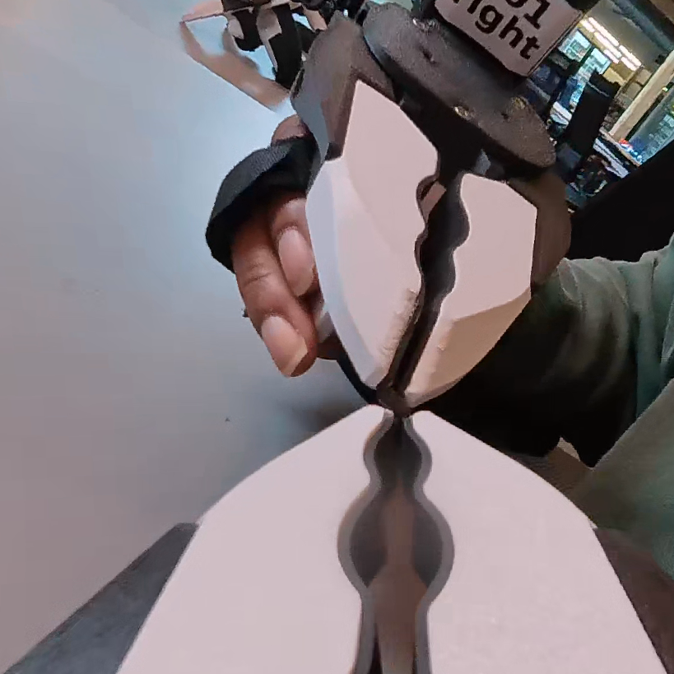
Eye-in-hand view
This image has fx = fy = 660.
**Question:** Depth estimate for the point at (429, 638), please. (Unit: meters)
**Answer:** Around 0.071 m.

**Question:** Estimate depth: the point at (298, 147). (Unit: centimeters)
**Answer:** Maybe 18.3 cm.

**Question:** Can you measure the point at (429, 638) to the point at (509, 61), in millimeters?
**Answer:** Looks like 220 mm.

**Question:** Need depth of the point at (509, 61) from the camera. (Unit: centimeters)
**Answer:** Somewhere near 24.4 cm.

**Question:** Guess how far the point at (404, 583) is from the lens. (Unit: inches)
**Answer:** 9.8 in or so.

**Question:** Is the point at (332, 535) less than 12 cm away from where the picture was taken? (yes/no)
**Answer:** yes

